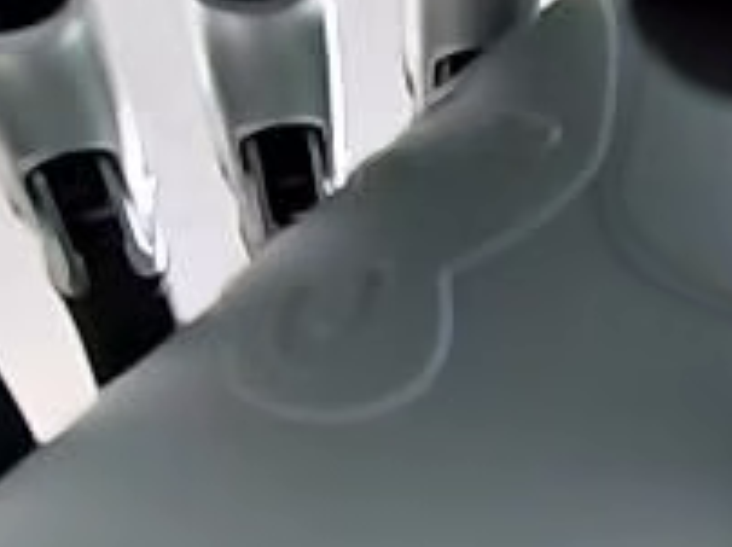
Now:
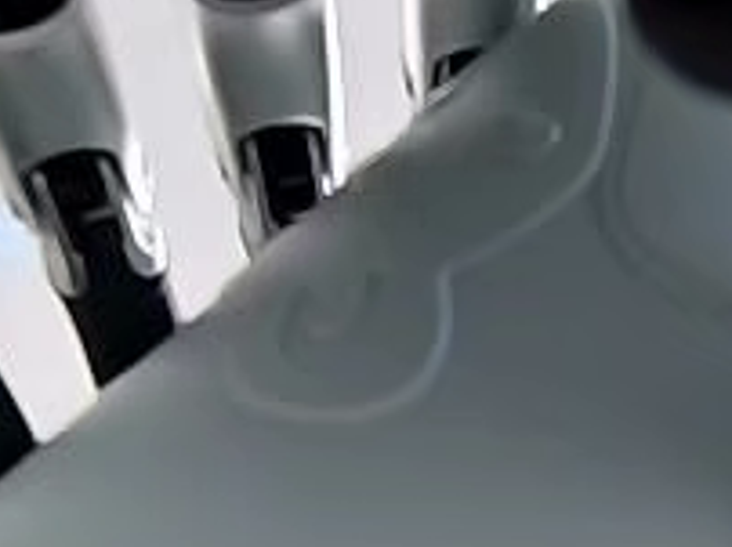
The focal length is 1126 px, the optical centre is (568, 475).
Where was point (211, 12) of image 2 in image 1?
on the gripper
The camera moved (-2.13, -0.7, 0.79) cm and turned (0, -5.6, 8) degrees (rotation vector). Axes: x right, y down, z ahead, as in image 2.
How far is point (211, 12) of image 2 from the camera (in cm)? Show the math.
In image 1: it moves with the camera, so can't triangulate
Depth by eye ≈ 15.1 cm
